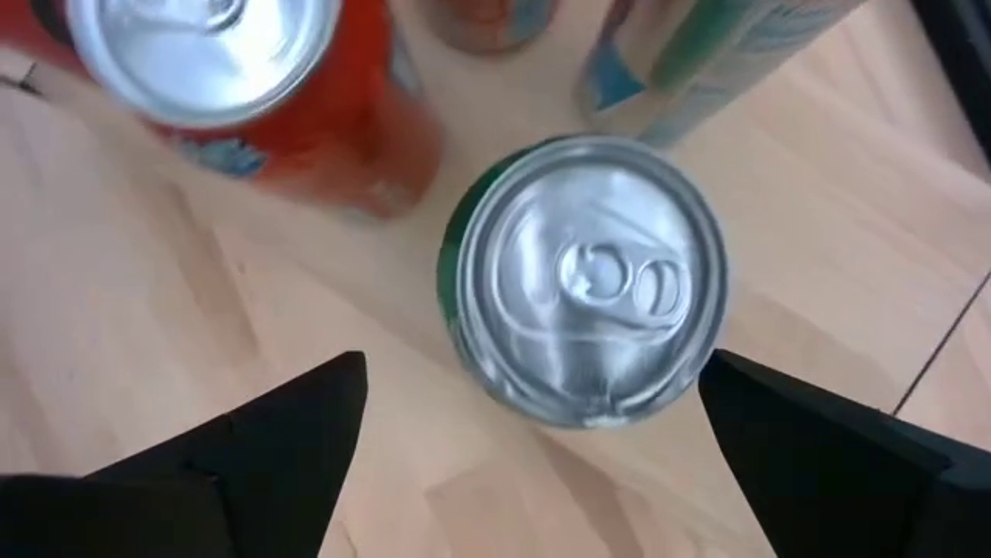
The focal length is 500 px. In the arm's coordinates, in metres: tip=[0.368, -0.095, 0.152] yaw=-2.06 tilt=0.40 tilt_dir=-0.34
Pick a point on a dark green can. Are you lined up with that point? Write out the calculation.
Dark green can: pixel (589, 279)
Spot straight below the gripper: (543, 367)
Error right in the picture ~ 0.008 m
Error up in the picture ~ 0.018 m
Picture right, in the arm's axes = (cos(yaw), sin(yaw)) = (cos(-2.06), sin(-2.06)) = (-0.470, -0.883)
Picture up, in the arm's axes = (-sin(yaw), cos(yaw)) = (0.883, -0.470)
Move = error right * picture right + error up * picture up = 0.008 * (-0.470, -0.883) + 0.018 * (0.883, -0.470) = (0.012, -0.016) m
New position = tip + move = (0.368, -0.095) + (0.012, -0.016) = (0.380, -0.111) m
Distance to move = sqrt(0.012**2 + (-0.016)**2) = 0.02000 m
Lined up (within 0.02 m)? 0.02000 >= 0.02, so no
